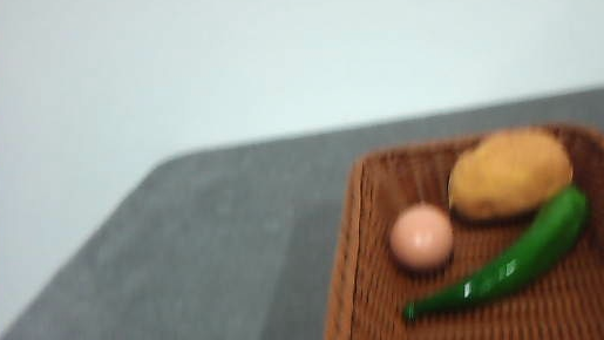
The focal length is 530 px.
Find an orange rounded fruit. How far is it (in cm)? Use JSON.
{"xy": [509, 172], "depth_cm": 37.1}
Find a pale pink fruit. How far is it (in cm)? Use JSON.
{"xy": [421, 238], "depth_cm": 34.7}
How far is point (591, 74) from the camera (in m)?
0.691
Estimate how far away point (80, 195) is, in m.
0.740
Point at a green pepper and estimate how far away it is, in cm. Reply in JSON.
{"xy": [513, 262], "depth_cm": 32.5}
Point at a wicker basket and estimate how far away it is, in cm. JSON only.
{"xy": [548, 318], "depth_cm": 31.5}
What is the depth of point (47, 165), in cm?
71.9
